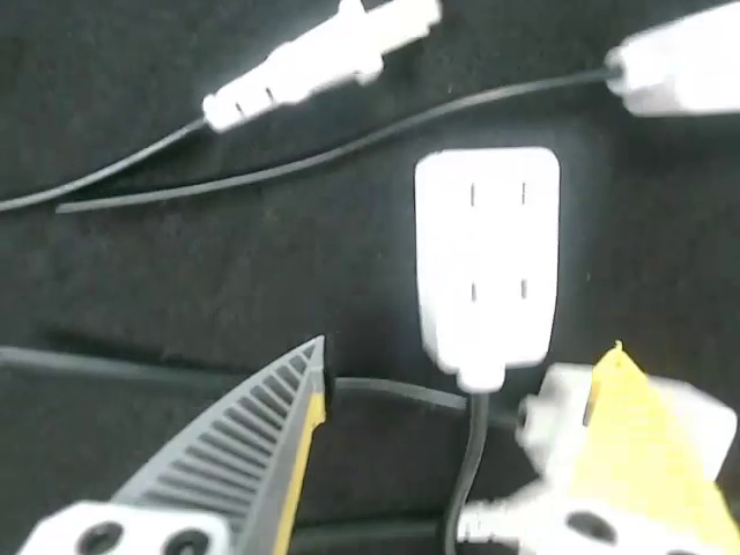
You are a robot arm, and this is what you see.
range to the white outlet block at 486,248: 11.7 centimetres.
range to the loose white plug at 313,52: 10.4 centimetres.
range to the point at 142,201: 12.2 centimetres.
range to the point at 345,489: 14.8 centimetres.
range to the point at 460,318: 12.1 centimetres.
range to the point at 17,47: 11.1 centimetres.
